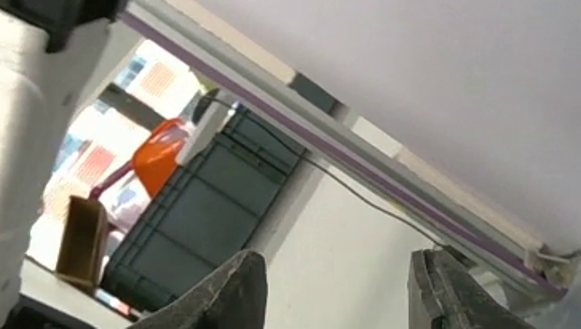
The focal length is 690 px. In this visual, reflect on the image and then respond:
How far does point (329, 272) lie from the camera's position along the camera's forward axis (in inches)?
93.61

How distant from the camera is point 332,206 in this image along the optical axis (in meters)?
2.450

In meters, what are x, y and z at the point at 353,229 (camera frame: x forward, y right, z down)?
(2.444, 0.231, 0.230)

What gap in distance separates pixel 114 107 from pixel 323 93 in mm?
2185

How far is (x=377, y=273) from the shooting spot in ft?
7.910

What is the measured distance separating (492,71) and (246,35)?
0.818ft

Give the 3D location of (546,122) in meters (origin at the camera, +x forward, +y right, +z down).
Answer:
(0.562, 0.216, -0.036)

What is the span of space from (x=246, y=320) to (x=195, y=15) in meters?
0.598

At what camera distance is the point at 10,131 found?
294 mm

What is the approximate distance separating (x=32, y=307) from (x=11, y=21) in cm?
17.8

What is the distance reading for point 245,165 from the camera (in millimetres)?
2429

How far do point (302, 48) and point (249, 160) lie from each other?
1.791 m

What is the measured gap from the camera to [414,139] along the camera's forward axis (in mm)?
677

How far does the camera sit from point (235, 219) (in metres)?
2.366

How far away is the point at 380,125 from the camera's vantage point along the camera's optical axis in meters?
0.685

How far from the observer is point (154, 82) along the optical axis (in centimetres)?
281.1

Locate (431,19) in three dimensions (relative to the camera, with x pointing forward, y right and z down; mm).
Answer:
(540, 113, -114)

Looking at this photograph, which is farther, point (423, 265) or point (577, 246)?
point (577, 246)

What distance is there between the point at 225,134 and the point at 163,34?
1766 mm
